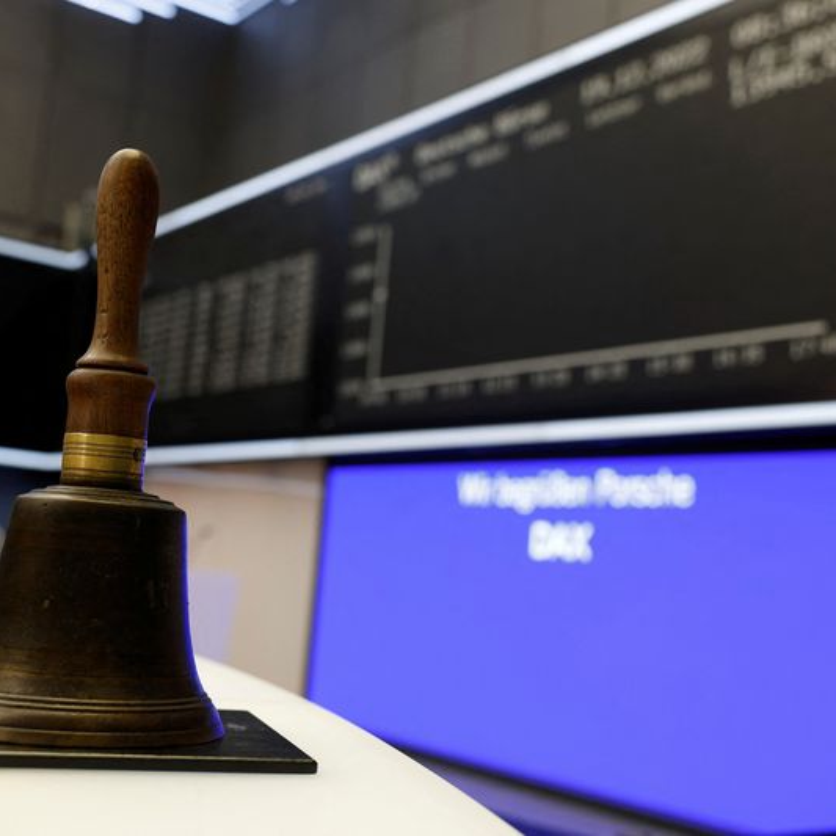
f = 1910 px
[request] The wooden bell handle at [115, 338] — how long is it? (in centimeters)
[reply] 15.3cm
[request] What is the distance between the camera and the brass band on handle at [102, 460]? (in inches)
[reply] 33.8in
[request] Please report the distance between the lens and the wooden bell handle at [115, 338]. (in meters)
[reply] 0.871m
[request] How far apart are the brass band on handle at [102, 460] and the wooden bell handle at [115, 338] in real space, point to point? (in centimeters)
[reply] 5.7cm
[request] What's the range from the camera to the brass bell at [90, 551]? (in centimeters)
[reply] 84.5cm
